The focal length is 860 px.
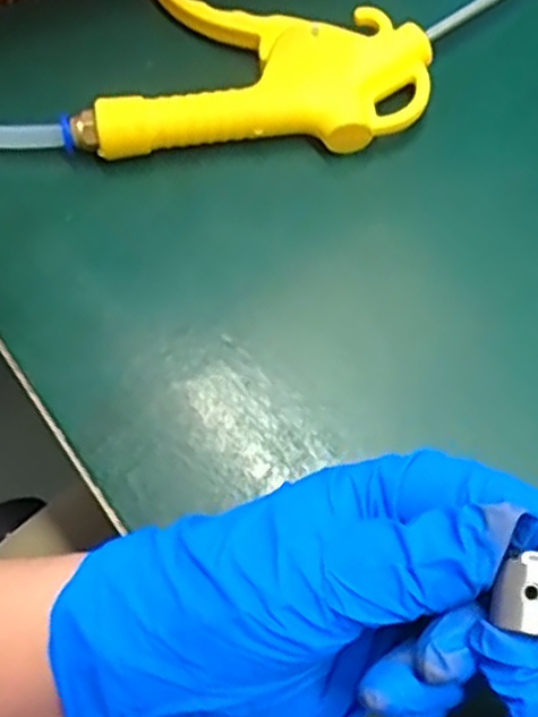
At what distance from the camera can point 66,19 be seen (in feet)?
1.269

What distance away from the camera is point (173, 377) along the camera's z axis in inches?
12.28

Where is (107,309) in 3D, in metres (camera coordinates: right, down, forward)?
(-0.060, -0.018, 0.320)

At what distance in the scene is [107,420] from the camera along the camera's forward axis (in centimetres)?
30.7

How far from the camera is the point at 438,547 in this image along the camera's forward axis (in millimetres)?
197

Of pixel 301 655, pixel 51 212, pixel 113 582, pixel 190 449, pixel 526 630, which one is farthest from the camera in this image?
pixel 51 212

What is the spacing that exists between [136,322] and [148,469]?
0.183 ft

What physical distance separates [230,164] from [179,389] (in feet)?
0.327

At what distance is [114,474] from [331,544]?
4.37 inches

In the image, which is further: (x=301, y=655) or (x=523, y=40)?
(x=523, y=40)

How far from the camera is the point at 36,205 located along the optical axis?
341 mm

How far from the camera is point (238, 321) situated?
320 mm

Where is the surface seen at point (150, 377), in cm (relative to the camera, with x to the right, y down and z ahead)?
(-4.3, 0.7, 31.2)

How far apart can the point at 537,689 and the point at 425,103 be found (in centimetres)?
24.1

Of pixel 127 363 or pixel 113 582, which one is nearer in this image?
pixel 113 582

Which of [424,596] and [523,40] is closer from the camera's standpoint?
[424,596]

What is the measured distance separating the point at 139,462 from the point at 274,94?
0.503 ft

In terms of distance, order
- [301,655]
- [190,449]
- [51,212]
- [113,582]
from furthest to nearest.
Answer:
[51,212]
[190,449]
[113,582]
[301,655]

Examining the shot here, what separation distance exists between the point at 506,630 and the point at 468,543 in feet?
0.068

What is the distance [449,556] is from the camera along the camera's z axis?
19.4 cm

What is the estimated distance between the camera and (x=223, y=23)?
14.10 inches

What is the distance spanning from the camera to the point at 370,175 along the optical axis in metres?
0.346

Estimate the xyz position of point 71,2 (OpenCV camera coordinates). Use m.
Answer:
(-0.087, -0.156, 0.388)
